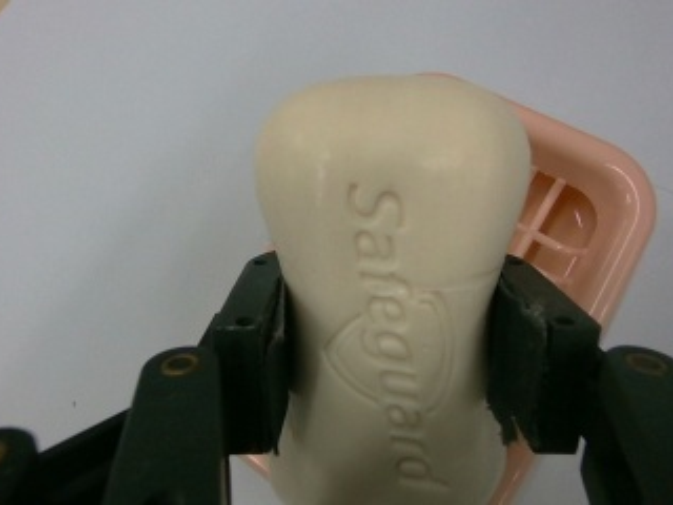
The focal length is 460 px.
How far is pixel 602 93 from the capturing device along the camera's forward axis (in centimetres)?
16.6

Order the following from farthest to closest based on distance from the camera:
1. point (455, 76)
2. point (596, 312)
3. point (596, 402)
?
point (455, 76), point (596, 312), point (596, 402)

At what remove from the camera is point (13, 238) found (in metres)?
0.190

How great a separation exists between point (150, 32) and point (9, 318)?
0.137m

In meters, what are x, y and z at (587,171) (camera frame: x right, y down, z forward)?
(0.069, -0.022, 0.124)

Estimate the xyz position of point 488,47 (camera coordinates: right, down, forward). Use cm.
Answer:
(6.1, -8.2, 18.0)

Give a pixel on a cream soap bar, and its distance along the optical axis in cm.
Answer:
(392, 261), 7.1 cm

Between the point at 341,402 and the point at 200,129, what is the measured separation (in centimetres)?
14.8

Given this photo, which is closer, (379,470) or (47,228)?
(379,470)

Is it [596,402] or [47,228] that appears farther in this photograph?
[47,228]

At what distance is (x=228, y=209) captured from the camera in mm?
177

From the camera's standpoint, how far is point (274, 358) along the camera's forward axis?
7.5 centimetres

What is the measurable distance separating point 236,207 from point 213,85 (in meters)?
0.059

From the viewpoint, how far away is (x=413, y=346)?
0.074 meters

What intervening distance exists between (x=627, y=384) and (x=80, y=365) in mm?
173

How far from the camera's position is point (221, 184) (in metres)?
0.181

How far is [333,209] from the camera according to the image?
0.229 feet

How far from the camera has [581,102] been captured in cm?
16.7
